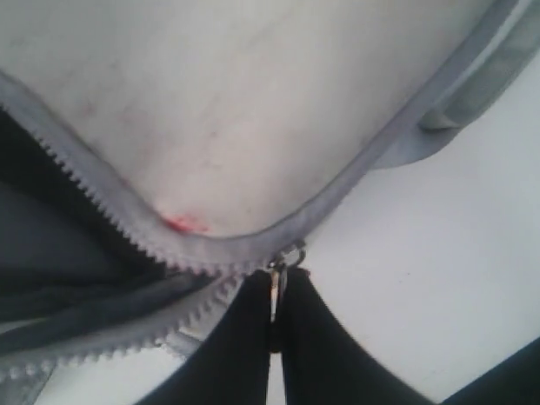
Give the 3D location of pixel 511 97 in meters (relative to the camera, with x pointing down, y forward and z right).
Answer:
(-0.064, 0.263, 0.148)

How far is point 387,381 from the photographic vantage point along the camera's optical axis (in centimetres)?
6.9

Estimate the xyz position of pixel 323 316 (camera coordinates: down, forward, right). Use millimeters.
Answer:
(24, 91, 11)

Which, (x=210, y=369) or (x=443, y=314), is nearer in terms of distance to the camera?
(x=210, y=369)

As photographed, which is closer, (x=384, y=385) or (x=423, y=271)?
(x=384, y=385)

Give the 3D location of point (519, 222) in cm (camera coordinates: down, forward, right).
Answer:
(1.3, 28.4, 16.3)

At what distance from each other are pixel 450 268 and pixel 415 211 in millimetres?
47

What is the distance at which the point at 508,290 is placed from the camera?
295 millimetres

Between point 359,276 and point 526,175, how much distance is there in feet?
0.408

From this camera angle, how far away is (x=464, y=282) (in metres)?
0.293

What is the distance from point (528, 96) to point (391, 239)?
0.396 ft

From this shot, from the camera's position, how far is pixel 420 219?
28.0 cm

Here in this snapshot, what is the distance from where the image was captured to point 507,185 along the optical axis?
0.911 feet

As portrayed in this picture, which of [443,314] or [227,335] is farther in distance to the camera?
[443,314]

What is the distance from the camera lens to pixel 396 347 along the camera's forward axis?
30.3 cm

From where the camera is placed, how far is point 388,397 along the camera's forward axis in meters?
0.064

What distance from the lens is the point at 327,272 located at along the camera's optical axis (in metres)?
0.287

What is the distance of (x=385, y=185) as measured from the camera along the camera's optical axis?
10.71 inches

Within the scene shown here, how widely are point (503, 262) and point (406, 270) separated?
0.065 meters

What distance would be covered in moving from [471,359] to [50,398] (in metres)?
0.292

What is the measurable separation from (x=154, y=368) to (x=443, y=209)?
22.2 cm
